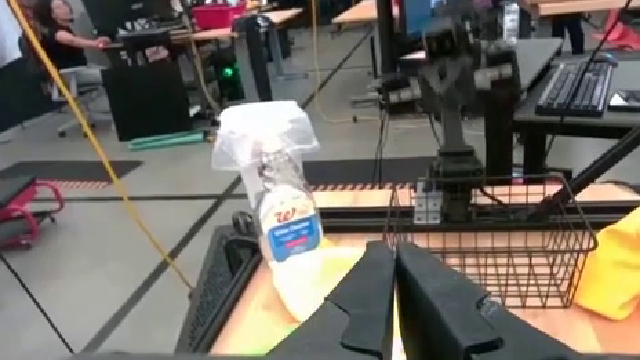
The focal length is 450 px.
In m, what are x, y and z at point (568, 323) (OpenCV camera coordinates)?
(0.344, 0.198, 0.583)

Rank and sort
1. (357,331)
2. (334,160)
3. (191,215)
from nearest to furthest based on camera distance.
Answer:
1. (357,331)
2. (191,215)
3. (334,160)

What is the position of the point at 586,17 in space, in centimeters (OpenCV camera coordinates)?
(136.1, -83.1, 218.3)

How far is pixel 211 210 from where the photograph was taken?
119.37 inches

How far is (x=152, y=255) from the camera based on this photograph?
2.621 meters

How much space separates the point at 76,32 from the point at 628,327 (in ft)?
18.641

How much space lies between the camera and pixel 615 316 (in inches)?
22.40

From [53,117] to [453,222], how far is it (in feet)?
20.608

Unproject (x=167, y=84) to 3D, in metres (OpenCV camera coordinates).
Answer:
(-1.479, -0.928, 4.521)

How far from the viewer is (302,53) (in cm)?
627.1

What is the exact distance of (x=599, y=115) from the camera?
40.33 inches

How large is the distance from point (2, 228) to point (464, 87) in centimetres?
334.9

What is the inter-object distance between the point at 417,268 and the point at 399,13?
1.262 meters

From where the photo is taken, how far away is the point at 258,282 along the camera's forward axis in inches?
31.31

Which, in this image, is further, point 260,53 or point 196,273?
point 260,53

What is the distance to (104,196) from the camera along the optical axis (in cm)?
351.2

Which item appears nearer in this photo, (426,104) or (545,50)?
(426,104)

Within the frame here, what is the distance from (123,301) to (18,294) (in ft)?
2.187

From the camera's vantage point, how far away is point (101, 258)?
2.680 meters

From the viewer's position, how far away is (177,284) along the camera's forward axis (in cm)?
231.9

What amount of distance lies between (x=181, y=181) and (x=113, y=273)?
116.7 centimetres

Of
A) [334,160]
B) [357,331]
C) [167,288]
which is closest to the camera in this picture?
[357,331]

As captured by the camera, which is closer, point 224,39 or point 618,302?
point 618,302
